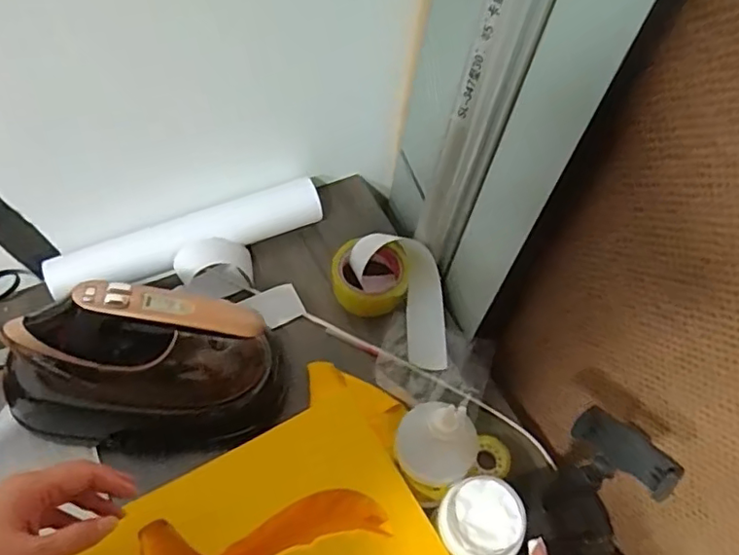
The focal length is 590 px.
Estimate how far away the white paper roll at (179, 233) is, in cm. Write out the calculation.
Opposite edges: (46, 286), (319, 197)
Real size ≈ 38.0 cm
Size in pixels = √((319 − 46)² + (286 − 197)²) = 287 px
Distance = focal length × real size / size in pixels = 590 × 38.0 / 287 = 78.1 cm
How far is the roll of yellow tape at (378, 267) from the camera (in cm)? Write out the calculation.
Opposite edges: (359, 239), (359, 316)
Real size ≈ 10.1 cm
Size in pixels = 316 − 239 = 77 px
Distance = focal length × real size / size in pixels = 590 × 10.1 / 77 = 77.4 cm
